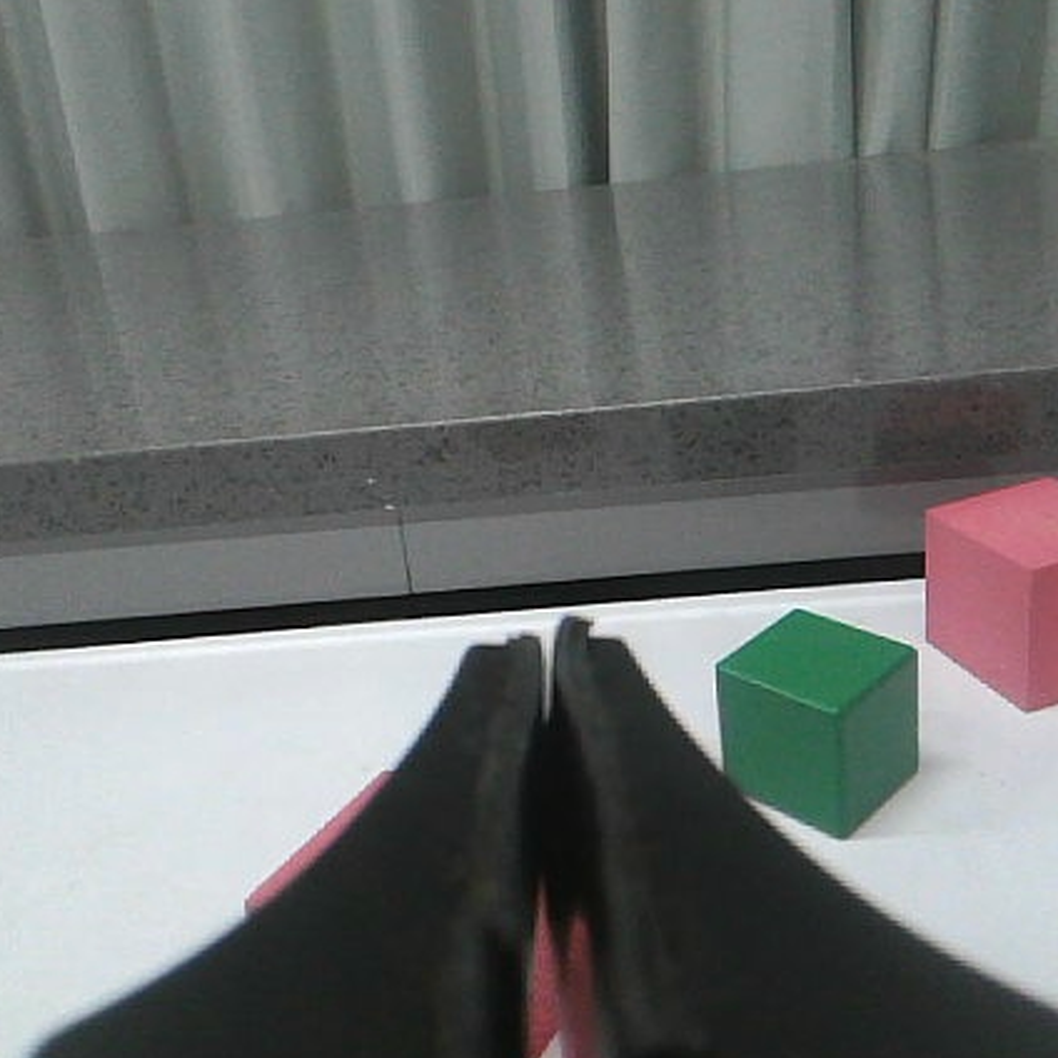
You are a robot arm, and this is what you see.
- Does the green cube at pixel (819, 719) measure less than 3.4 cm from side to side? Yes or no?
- no
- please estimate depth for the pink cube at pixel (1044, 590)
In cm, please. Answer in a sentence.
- Seen from the camera, the pink cube at pixel (1044, 590) lies at a depth of 43.1 cm.
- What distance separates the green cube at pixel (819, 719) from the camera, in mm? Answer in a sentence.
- From where the picture was taken, the green cube at pixel (819, 719) is about 383 mm away.
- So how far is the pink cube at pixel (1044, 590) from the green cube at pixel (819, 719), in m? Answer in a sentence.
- The vector from the pink cube at pixel (1044, 590) to the green cube at pixel (819, 719) has a length of 0.107 m.
